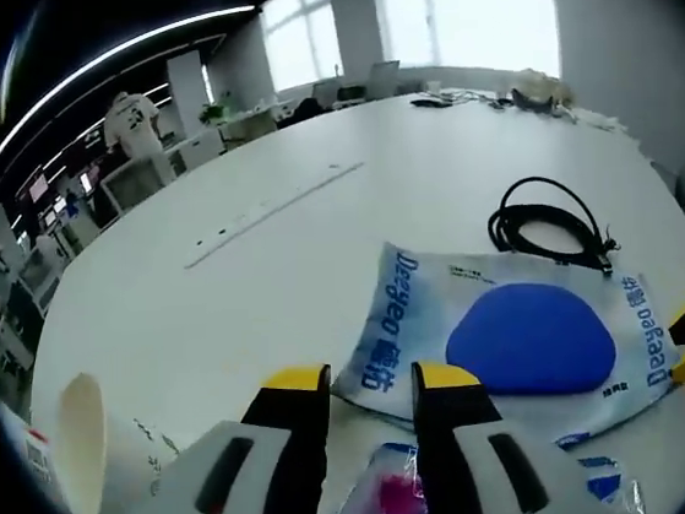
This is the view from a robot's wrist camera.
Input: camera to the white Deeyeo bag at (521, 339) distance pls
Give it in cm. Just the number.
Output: 11.1
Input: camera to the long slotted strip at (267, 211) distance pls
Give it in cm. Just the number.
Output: 32.0
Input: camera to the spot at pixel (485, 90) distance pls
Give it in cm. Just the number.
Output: 161.7
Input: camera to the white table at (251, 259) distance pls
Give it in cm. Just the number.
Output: 24.6
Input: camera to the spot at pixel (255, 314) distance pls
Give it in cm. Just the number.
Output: 18.9
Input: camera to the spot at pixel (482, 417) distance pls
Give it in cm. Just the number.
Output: 6.2
